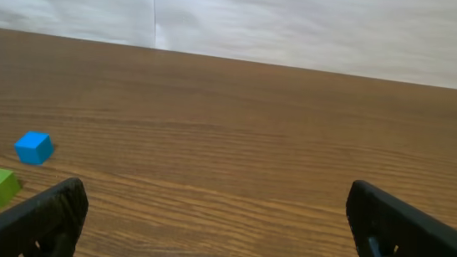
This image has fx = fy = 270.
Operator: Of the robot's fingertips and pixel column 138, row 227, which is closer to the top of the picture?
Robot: the robot's fingertips
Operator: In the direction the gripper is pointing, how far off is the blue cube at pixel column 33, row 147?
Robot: ~18 cm
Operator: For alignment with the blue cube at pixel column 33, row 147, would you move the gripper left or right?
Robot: left
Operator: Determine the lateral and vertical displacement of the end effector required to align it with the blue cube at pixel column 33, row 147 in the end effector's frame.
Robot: left 21 cm / down 11 cm
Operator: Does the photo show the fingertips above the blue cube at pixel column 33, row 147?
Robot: no
